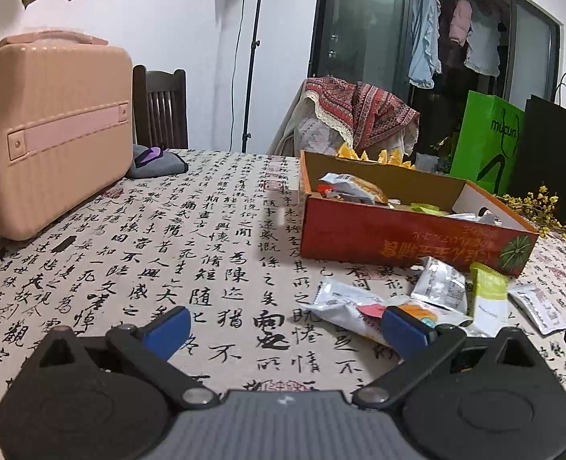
1. From the camera's point of view, which is nearer: pixel (x=343, y=185) or pixel (x=112, y=192)? Return JSON.
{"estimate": "pixel (x=343, y=185)"}
2. Can you see whether pixel (x=454, y=47) or pixel (x=444, y=156) is farther from the camera? Return JSON.
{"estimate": "pixel (x=444, y=156)"}
3. How far off is pixel (x=203, y=382) from whoever took this picture? Give it in m. Return JSON.
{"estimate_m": 0.170}
